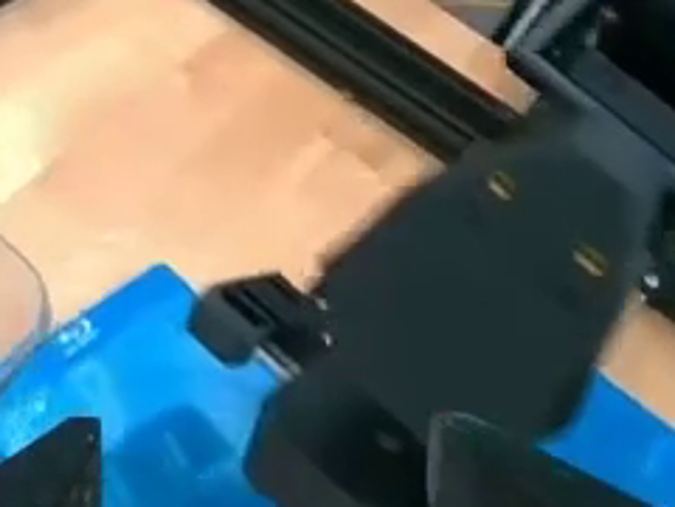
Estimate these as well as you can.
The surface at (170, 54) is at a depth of 23.0 inches.
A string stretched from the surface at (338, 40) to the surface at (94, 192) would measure 9.8 inches.
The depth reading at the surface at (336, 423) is 11.0 inches.
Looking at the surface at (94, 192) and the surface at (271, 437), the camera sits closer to the surface at (271, 437).
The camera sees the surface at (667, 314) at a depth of 25.2 inches.
